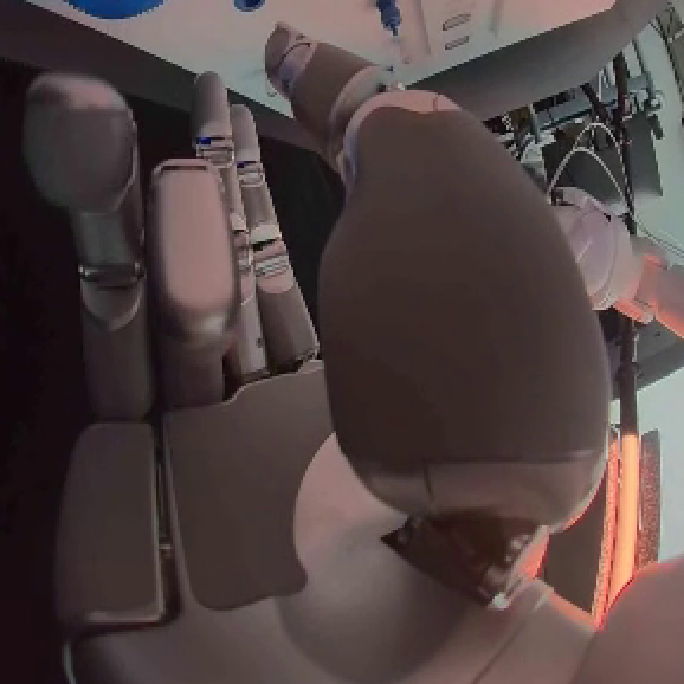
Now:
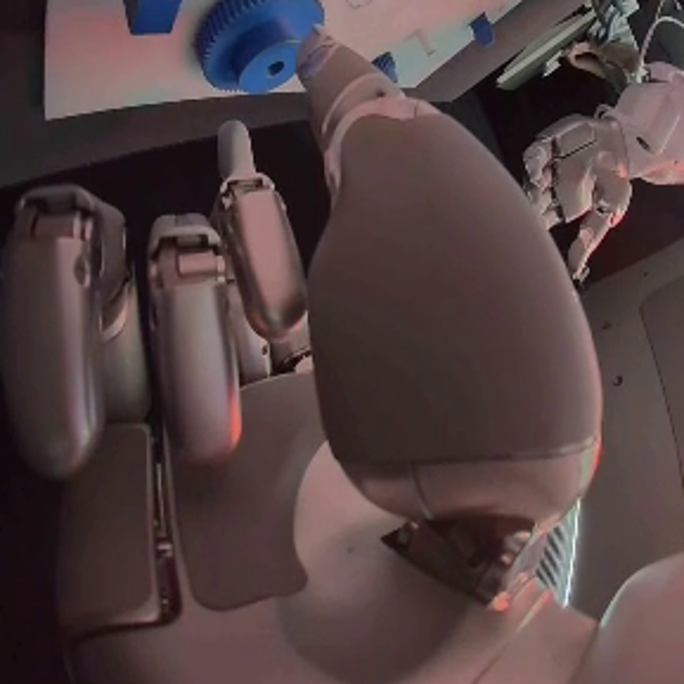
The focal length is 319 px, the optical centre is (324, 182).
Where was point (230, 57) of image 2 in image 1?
out of view
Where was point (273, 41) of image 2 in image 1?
out of view
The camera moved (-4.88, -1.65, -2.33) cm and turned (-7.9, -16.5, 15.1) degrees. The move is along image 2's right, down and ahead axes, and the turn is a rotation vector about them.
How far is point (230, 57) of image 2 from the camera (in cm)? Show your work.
Match in image 1: out of view, so can't triangulate
Depth ≈ 13.1 cm
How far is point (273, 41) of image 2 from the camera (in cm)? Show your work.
Match in image 1: out of view, so can't triangulate
Depth ≈ 12.5 cm
